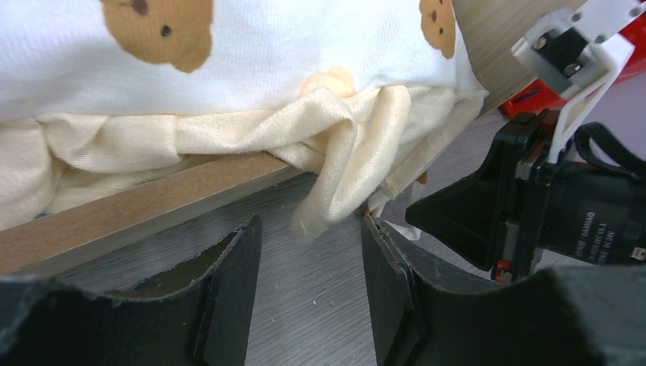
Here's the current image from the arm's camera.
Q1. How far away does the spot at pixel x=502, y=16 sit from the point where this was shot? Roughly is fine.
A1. ~220 millimeters

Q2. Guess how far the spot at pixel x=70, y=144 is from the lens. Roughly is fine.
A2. ~101 millimeters

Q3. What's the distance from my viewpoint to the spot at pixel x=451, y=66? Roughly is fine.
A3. ~186 millimeters

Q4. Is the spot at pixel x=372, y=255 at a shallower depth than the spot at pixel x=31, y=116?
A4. no

